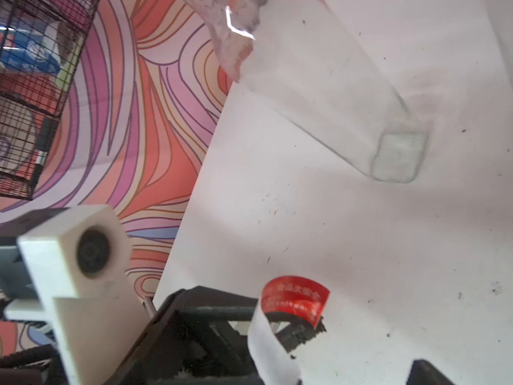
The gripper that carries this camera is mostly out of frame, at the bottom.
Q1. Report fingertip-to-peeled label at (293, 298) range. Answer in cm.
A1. 5.5

